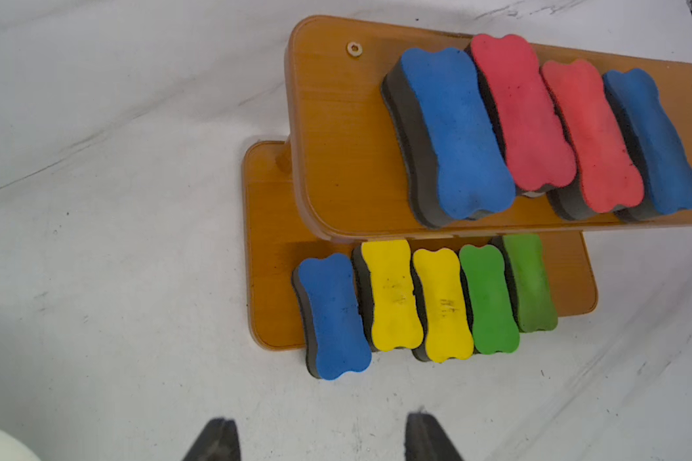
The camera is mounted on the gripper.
Query: Q: Based on the wrist camera image, which vertical direction must the end effector shift to point directly at the red eraser at (x=539, y=155)?
Result: The answer is up.
Query: Along the approach direction, how far must the gripper still advance to reach the red eraser at (x=539, y=155)?
Result: Estimated 11.2 cm.
Query: How deep is the blue eraser at (x=670, y=180) relative to the fingertips, in the gripper's pointing direction?
Result: It's 12.6 cm.
Query: distance left right from fingers to the red eraser at (x=539, y=155)?
Result: Roughly 9.8 cm to the right for the red eraser at (x=539, y=155).
